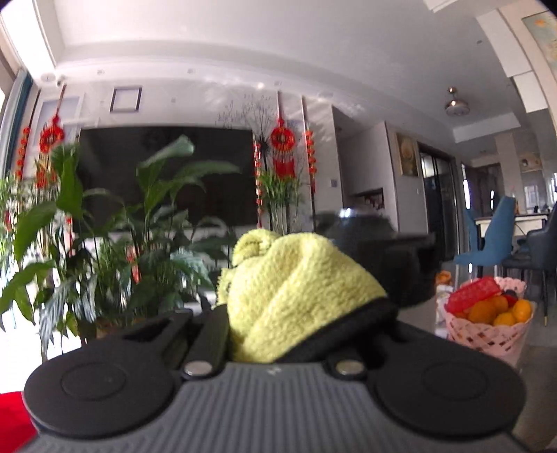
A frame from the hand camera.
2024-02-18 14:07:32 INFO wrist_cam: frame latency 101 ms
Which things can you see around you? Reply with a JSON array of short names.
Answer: ["fluffy yellow cloth", "black gripper", "potted plants", "dark television screen", "red hanging decorations", "basket of orange fruit", "blue chair"]
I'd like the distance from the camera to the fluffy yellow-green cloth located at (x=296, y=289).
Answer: 0.08 metres
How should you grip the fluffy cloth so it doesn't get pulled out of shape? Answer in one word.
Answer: Gently
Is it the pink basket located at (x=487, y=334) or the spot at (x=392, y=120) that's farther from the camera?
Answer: The spot at (x=392, y=120)
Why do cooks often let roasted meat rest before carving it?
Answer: Resting helps the meat keep more of its juices when it is cut.
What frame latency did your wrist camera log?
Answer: 101 ms
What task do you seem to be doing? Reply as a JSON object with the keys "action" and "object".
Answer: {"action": "holding up or moving", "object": "fluffy yellow cloth"}
